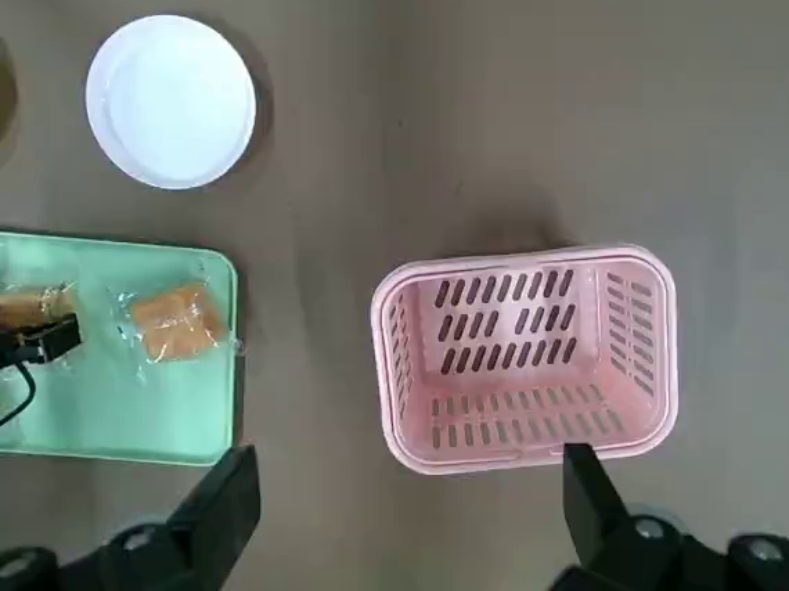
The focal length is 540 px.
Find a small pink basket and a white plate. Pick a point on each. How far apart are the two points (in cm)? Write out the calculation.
Small pink basket: at (512, 356), depth ≈ 64.4 cm
White plate: at (170, 92), depth ≈ 59.2 cm
Offset in the image plane ≈ 49.1 cm
Depth offset = 64.4 - 59.2 = 5.2 cm
Straight-line distance = √(offset in the image plane² + depth offset²) = √(49.1² + 5.2²) = 49.4 cm
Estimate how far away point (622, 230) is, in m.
0.624
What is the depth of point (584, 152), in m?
0.611
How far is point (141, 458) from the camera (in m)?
0.648
